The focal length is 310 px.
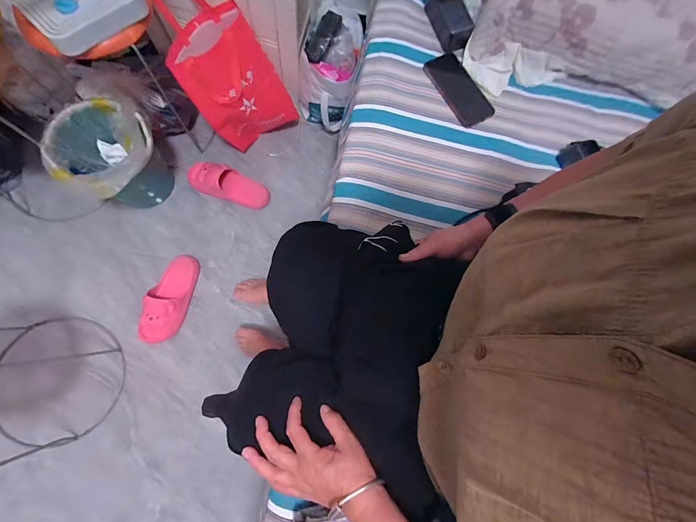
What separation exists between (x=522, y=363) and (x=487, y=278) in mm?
83

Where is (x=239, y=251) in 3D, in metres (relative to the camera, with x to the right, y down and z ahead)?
(-0.362, -0.032, 1.019)

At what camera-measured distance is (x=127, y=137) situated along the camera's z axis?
0.82 metres

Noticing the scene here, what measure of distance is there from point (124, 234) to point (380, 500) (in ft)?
3.57

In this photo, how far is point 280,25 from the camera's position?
0.91m

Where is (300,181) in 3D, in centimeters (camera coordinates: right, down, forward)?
(-16.8, -28.4, 108.5)

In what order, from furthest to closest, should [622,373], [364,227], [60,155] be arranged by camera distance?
[60,155] > [364,227] > [622,373]

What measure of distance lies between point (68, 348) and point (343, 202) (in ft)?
3.17

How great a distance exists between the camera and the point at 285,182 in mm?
1082

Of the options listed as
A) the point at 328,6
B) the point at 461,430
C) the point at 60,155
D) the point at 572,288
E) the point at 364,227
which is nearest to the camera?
the point at 572,288

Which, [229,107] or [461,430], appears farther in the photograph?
[229,107]

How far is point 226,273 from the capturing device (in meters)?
0.99

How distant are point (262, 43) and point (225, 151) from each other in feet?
1.20

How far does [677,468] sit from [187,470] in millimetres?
1060

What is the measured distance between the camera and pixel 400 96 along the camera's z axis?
0.62m

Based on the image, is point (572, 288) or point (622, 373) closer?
point (622, 373)

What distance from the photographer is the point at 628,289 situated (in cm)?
17.6

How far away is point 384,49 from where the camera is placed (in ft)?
2.10

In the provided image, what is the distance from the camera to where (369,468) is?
34.5cm

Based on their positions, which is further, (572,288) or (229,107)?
(229,107)

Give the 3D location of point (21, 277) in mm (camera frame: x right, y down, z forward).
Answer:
(-1021, 53, 956)

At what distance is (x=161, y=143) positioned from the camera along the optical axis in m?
1.07

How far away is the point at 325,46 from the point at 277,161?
1.275ft
